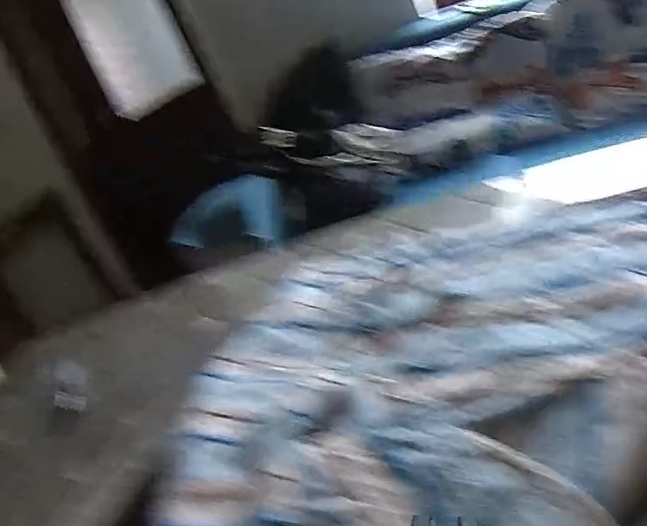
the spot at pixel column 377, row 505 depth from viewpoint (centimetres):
22.9
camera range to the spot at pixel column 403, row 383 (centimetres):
31.9
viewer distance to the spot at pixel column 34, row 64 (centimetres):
256.5
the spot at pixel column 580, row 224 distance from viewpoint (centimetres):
38.9
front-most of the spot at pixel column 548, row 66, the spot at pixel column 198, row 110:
spot at pixel column 548, row 66
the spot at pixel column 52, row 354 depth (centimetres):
73.6
